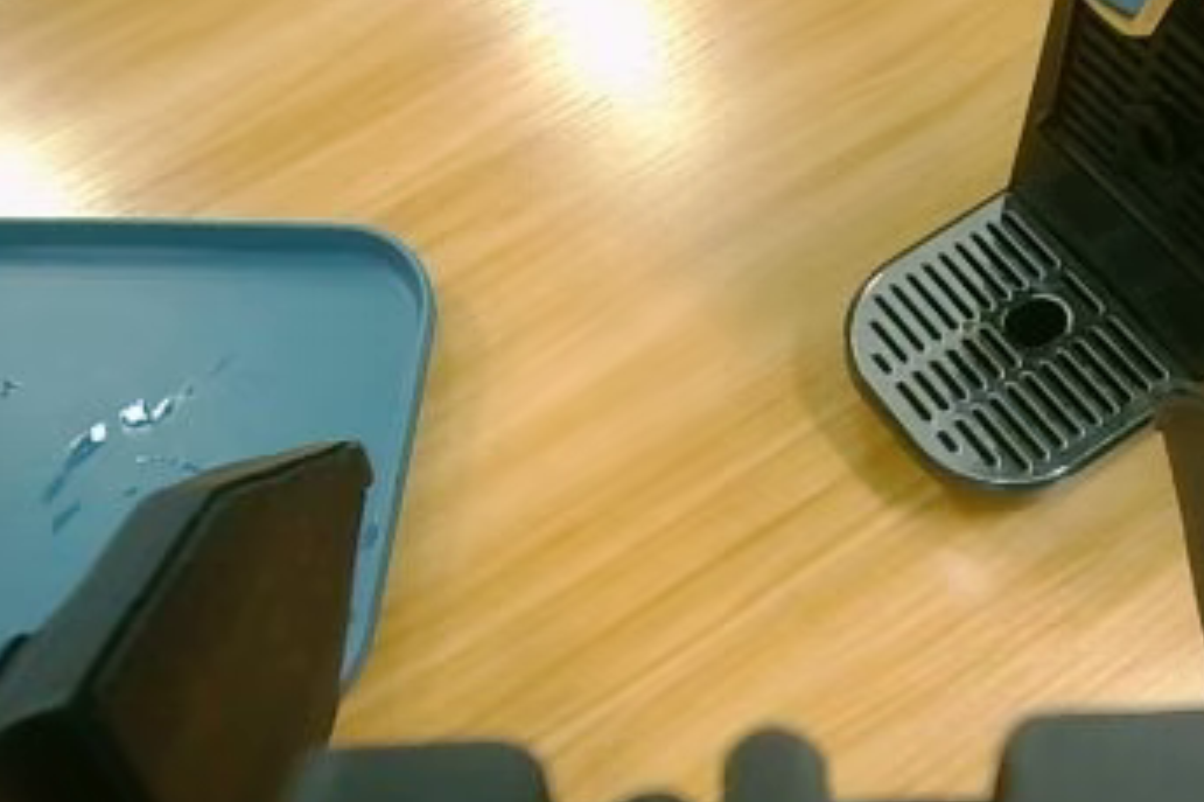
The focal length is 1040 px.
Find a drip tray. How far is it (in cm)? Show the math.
Position in the image: (992, 351)
Edges: (904, 257), (1091, 456)
Size in pixels = sqrt((1091 - 904)^2 + (456 - 257)^2) = 273 px
Physical size: about 8.0 cm
Distance from the camera = focal length * physical size / size in pixels = 1040 * 8.0 / 273 = 30.5 cm
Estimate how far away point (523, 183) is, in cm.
35.6
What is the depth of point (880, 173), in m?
0.35
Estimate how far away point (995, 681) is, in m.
0.28
